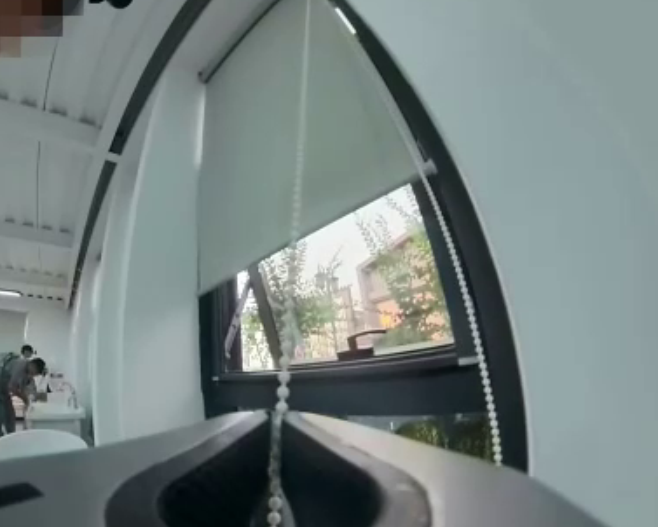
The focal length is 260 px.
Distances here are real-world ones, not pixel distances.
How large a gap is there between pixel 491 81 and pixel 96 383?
180.9 cm

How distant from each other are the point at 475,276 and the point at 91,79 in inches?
87.25

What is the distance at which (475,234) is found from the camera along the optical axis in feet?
1.150

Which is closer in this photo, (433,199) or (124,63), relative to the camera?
(433,199)

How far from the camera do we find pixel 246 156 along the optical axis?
749 mm

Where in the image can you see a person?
(7,384)

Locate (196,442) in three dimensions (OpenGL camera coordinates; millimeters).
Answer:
(-41, -58, -66)

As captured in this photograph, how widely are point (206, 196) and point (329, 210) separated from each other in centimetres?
55.4

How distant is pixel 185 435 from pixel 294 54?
0.957 m

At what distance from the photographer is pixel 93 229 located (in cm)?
221.7

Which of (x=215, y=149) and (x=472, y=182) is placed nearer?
(x=472, y=182)

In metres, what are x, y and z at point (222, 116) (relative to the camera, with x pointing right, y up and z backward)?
(-0.396, 0.589, -0.911)

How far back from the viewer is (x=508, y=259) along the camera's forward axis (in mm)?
327

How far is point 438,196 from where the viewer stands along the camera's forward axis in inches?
16.36

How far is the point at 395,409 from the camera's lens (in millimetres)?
408

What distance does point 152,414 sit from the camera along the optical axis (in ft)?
1.778

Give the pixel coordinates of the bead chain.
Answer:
(283, 379)

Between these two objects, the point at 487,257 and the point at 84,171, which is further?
the point at 84,171

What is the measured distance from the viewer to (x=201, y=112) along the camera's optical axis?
104.9cm
